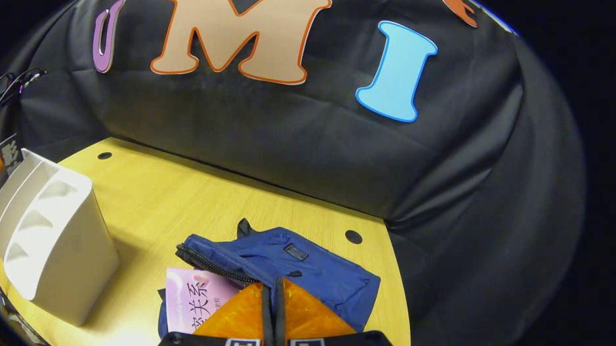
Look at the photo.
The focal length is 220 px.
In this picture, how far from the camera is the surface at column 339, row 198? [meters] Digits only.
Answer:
0.615
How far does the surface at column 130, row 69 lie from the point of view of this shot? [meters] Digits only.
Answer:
0.365
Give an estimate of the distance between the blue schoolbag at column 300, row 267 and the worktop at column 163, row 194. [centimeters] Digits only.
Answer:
38.0
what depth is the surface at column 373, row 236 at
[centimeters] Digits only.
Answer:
57.4
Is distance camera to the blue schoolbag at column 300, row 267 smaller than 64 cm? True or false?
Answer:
True
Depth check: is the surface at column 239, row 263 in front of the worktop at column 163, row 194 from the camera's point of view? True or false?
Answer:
True
